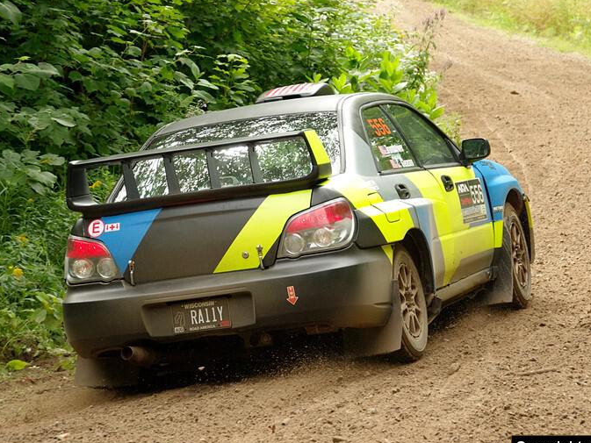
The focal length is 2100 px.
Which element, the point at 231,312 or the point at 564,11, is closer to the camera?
the point at 231,312

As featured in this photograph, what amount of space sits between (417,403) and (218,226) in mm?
1630

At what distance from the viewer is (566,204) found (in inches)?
966

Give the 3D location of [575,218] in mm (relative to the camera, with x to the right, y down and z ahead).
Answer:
(3052, -29, 22899)

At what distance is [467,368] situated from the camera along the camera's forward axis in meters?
10.9

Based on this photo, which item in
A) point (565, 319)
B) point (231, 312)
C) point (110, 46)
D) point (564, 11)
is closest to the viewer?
point (231, 312)

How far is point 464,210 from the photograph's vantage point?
13537 millimetres

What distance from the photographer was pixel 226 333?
1068cm

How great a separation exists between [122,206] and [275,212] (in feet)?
2.91

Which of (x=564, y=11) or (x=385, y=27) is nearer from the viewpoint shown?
(x=385, y=27)

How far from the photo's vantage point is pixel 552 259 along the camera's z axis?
19260 millimetres

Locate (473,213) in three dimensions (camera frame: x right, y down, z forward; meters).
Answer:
(1.17, -0.05, 13.83)

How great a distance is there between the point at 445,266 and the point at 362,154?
1.14 metres

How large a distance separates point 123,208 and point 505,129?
2403cm

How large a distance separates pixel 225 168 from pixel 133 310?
3.31 feet

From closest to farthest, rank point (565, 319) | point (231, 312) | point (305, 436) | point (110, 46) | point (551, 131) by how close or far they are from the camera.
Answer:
point (305, 436) < point (231, 312) < point (565, 319) < point (110, 46) < point (551, 131)

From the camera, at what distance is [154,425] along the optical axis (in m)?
9.89

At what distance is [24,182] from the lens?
649 inches

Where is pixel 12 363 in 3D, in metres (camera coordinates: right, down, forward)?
(-1.82, 0.91, 13.51)

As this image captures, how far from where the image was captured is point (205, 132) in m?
12.7

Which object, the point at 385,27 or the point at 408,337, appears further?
the point at 385,27

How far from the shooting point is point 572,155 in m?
30.2

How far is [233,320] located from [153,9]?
9506mm
